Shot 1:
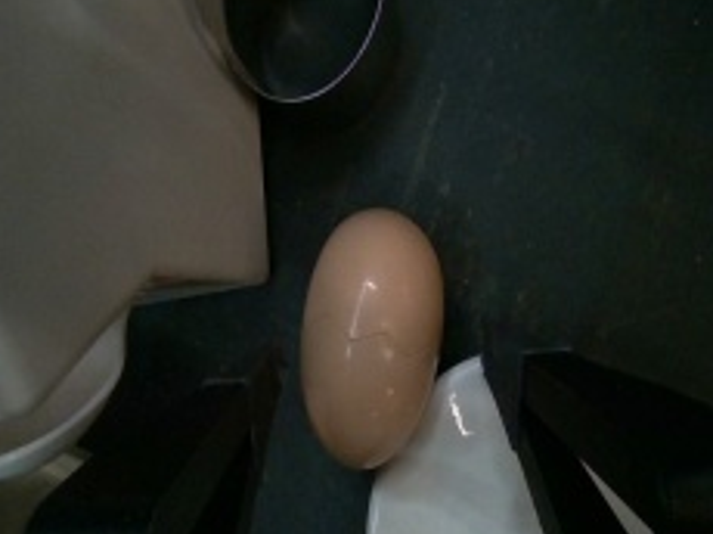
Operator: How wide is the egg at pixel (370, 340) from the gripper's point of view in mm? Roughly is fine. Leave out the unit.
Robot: 45
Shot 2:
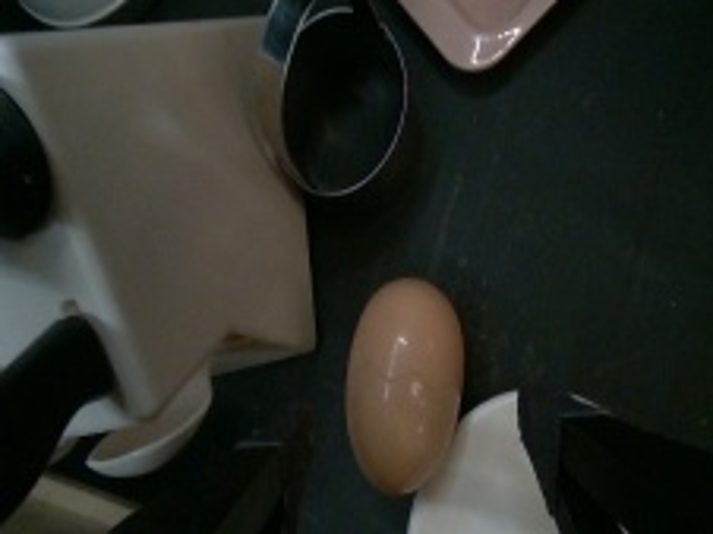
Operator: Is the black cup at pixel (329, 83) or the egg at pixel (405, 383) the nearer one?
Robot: egg
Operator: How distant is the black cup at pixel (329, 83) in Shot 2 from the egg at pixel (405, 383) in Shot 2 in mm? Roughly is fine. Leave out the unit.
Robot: 133
